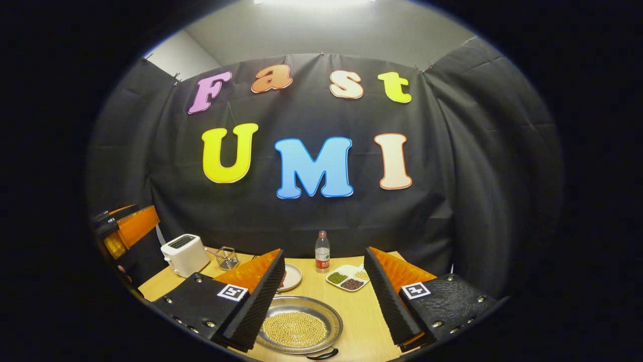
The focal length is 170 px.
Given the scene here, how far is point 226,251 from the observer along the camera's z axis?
622 mm

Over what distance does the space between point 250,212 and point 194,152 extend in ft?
1.66

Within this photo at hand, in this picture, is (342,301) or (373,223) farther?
(373,223)

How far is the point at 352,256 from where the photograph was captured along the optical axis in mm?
741

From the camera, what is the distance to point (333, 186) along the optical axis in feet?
2.41

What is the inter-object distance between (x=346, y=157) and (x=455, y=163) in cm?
61.2

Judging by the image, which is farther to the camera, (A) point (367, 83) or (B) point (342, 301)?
(A) point (367, 83)

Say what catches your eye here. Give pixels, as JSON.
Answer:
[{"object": "pot", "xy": [296, 329]}, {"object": "table", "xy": [359, 317]}]

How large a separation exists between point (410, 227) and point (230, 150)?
1.02 metres

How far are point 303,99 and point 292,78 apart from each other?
0.20 metres

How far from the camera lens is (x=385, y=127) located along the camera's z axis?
2.403 feet

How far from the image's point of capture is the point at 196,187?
665 mm

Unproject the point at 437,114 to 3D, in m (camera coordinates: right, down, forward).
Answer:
(0.682, -0.475, 0.686)

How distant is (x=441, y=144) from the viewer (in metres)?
0.68

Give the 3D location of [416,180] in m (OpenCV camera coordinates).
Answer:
(0.478, -0.028, 0.723)

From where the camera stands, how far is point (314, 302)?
0.36 metres

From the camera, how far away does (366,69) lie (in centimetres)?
73.7
